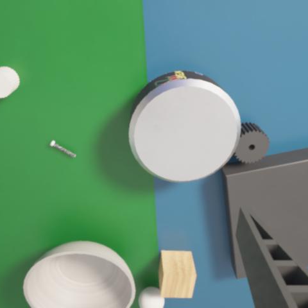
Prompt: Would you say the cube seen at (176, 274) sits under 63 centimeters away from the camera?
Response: Yes

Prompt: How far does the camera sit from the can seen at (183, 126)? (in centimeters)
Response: 23.1 centimeters

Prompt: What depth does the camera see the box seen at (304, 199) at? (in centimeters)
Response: 28.5 centimeters

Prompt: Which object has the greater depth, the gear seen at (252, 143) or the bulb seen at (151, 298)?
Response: The bulb

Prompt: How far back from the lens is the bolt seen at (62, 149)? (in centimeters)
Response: 26.9 centimeters

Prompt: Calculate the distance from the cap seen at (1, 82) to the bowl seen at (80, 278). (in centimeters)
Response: 22.0 centimeters

